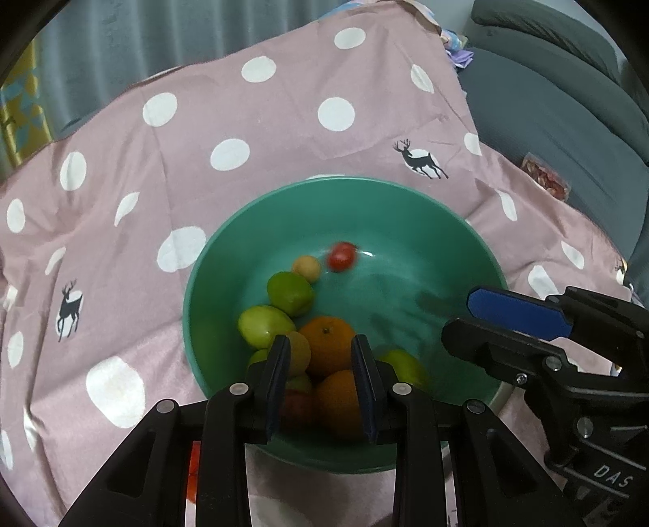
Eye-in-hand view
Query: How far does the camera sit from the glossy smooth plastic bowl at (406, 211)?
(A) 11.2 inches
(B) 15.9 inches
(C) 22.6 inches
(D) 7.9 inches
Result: D
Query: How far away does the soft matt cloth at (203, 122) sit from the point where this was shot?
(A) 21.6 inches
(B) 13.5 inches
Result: B
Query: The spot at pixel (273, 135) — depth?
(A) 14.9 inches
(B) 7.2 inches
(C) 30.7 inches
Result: A
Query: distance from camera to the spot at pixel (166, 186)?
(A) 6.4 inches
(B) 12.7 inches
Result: B
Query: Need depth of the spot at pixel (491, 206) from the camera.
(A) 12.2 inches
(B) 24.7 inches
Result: A
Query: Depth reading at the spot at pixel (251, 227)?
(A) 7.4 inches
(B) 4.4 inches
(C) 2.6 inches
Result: A
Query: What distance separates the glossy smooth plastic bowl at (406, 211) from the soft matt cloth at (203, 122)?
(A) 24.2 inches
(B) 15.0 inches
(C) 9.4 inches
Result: B
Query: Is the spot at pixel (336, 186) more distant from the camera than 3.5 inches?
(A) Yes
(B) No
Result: A
